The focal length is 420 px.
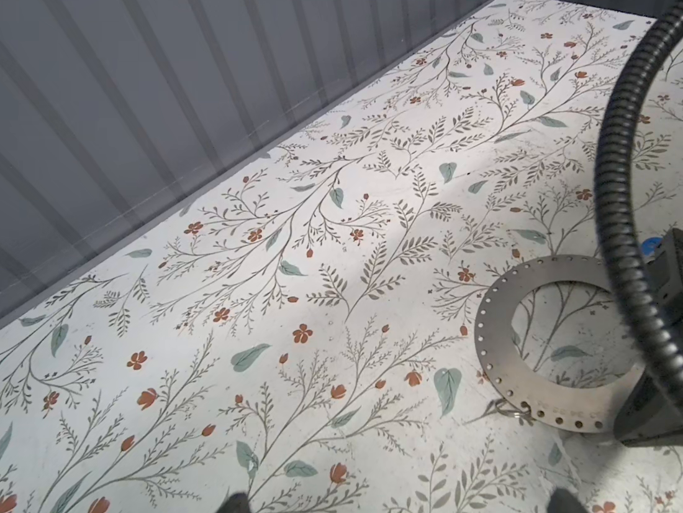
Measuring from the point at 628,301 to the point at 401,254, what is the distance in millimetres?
285

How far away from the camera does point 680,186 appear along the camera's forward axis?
0.338 meters

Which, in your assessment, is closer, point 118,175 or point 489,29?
point 118,175

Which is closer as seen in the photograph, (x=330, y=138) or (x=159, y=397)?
(x=159, y=397)

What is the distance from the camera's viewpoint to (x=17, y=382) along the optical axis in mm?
393

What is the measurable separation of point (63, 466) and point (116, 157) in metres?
0.288

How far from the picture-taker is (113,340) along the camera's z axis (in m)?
0.395

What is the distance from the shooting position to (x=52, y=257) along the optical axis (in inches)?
19.28

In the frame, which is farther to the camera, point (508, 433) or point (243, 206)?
point (243, 206)

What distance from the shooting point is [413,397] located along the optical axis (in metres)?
0.286

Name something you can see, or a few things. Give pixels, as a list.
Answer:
- keyring (494,321)

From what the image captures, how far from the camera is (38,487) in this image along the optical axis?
1.058 ft

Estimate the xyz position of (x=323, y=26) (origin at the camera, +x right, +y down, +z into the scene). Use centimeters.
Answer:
(-1.8, -27.3, 55.4)

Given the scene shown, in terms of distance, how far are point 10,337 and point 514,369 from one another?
1.483 ft

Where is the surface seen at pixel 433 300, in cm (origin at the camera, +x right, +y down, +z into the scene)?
(7.7, 3.4, 33.2)

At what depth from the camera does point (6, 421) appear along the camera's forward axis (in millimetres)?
369

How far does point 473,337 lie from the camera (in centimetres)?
30.3

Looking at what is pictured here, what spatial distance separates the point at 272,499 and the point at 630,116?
0.896 feet
